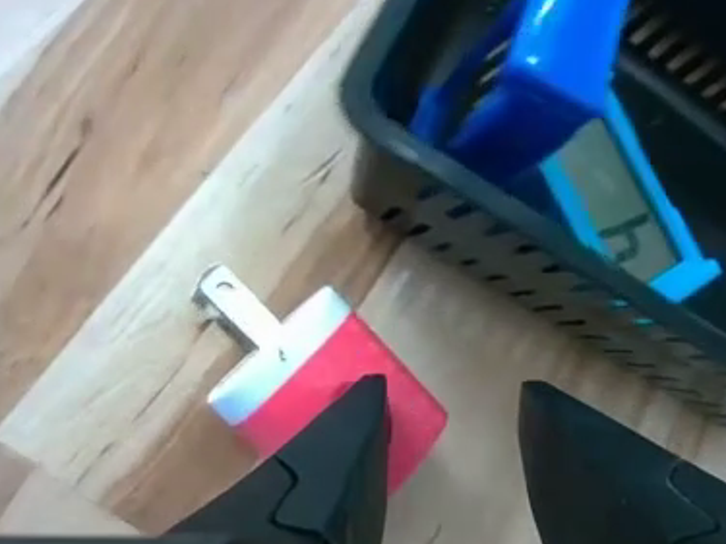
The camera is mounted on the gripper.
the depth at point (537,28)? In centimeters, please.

9.9 cm

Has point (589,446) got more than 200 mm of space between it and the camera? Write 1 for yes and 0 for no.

0

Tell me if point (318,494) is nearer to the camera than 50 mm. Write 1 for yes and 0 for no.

0

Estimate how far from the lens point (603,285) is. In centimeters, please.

11.1 cm

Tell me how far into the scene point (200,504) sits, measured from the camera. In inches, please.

5.1 in

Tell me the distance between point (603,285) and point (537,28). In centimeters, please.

4.5 cm

